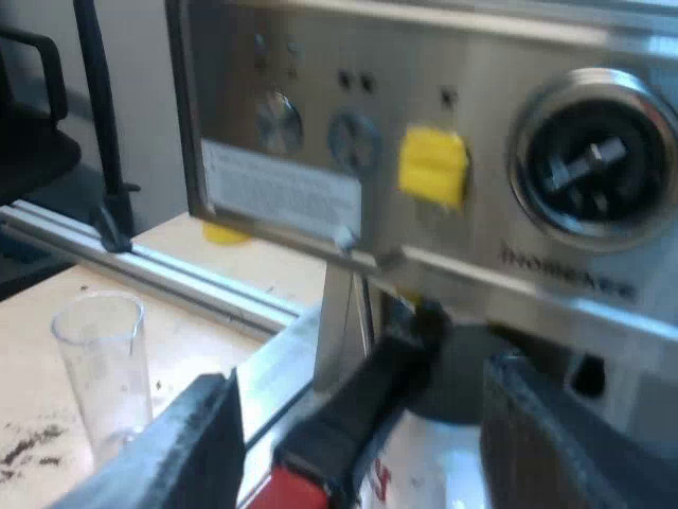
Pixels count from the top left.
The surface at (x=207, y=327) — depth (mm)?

585

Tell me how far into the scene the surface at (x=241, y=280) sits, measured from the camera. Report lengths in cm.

65.7

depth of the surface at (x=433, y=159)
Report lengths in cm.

19.2

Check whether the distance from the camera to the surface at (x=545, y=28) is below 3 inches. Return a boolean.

false

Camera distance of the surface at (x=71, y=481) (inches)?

17.0

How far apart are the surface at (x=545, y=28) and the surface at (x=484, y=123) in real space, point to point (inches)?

1.2

